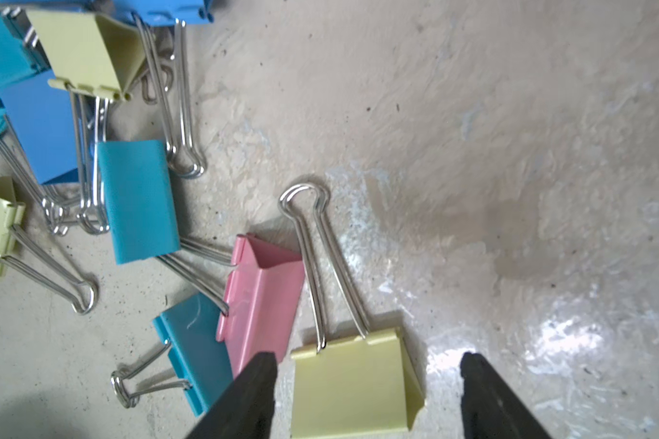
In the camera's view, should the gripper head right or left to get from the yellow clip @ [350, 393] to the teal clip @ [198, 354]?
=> Left.
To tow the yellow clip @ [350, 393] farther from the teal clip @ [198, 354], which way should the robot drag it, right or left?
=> Right.
